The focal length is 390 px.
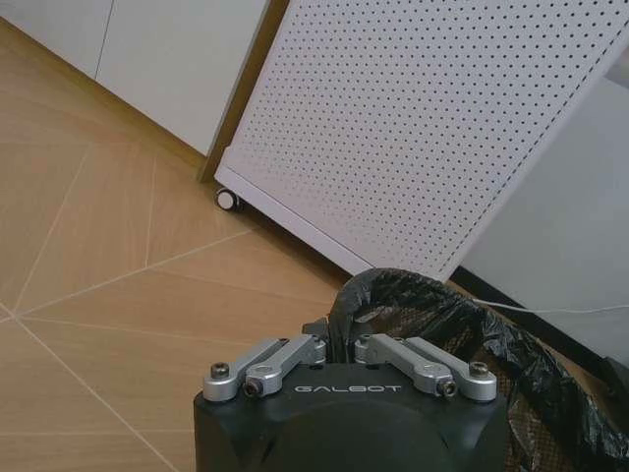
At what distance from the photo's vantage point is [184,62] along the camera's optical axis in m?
0.901

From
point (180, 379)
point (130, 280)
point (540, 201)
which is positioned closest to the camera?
point (180, 379)

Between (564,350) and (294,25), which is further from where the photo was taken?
(564,350)

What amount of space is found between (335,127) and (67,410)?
625 mm

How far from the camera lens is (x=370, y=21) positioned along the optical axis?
703 millimetres

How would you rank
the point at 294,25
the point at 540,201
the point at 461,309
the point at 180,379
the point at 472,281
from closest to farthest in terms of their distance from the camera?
the point at 461,309 < the point at 180,379 < the point at 294,25 < the point at 540,201 < the point at 472,281

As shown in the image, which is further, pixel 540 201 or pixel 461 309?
pixel 540 201

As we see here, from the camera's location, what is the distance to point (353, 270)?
2.695ft

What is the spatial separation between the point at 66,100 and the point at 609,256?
1.544 metres

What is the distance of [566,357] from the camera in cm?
117.1

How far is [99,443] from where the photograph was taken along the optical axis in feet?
1.250

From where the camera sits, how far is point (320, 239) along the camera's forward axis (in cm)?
83.5

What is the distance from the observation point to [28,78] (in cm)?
101.3

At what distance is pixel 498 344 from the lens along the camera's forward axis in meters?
0.278

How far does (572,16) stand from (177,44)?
2.586 ft

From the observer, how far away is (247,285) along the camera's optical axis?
718mm

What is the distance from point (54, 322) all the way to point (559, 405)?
0.527m

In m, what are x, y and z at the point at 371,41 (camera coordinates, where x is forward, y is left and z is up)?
(0.711, -0.102, 0.369)

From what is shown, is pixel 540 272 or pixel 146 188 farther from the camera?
pixel 540 272

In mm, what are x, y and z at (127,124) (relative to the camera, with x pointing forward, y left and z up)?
(1039, 508, 317)

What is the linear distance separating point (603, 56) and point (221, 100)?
0.722 metres

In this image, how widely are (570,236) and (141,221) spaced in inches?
44.58

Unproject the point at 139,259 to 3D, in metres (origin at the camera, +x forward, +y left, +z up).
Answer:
(0.639, 0.292, -0.029)
